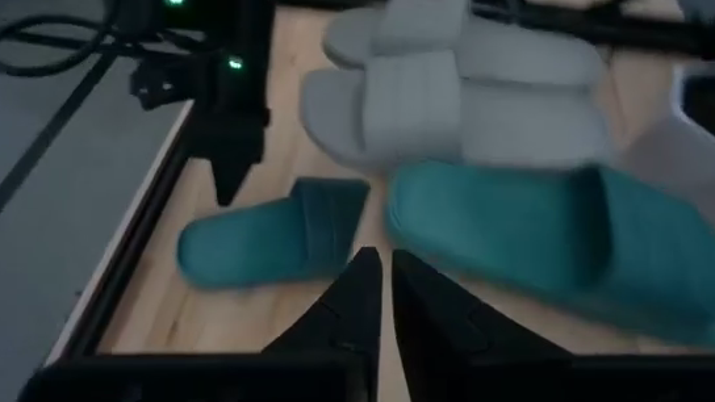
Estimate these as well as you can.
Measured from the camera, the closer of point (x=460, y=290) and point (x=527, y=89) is point (x=460, y=290).
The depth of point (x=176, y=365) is 3 centimeters.
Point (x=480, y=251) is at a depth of 29 centimeters.
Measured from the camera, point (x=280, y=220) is 46 centimeters away.
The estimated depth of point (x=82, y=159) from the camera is 157 centimeters.
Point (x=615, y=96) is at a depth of 64 centimeters.
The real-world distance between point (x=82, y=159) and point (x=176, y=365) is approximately 185 centimeters.
